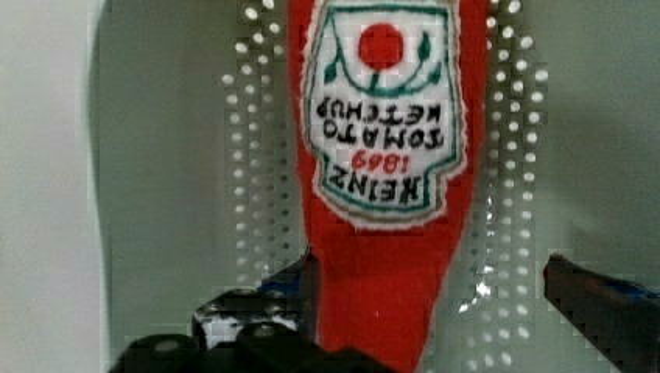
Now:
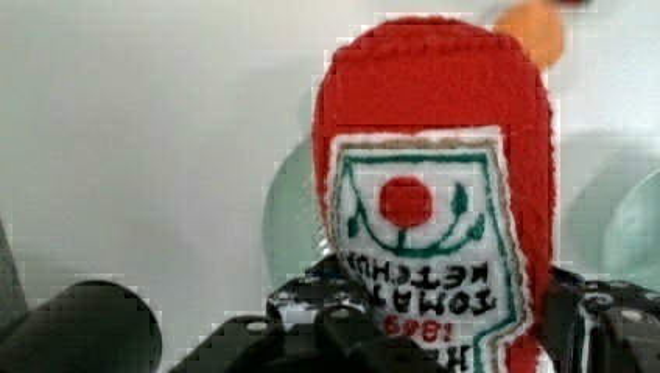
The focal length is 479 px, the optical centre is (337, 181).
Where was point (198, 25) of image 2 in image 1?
out of view
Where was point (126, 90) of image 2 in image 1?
out of view
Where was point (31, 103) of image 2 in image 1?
out of view
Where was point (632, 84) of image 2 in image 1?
out of view
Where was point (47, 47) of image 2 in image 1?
out of view
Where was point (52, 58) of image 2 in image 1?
out of view
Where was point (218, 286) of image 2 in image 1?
out of view
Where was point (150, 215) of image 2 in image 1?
out of view
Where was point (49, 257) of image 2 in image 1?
out of view
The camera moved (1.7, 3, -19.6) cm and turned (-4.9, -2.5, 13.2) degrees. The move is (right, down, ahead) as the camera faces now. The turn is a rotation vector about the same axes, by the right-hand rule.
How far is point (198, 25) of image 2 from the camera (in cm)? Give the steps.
Match in image 1: out of view, so can't triangulate
Estimated depth ≈ 36.1 cm
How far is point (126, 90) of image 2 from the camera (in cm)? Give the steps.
Match in image 1: out of view, so can't triangulate
Estimated depth ≈ 37.1 cm
